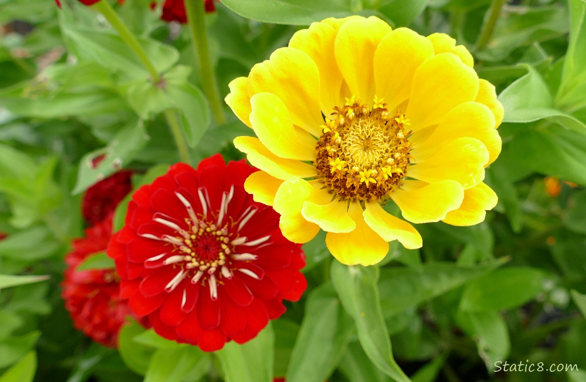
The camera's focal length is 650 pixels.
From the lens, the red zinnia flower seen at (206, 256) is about 19.4 centimeters away.
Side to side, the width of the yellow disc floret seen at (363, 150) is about 2.7 centimeters.
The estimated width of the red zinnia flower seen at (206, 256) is 5.3 centimeters.
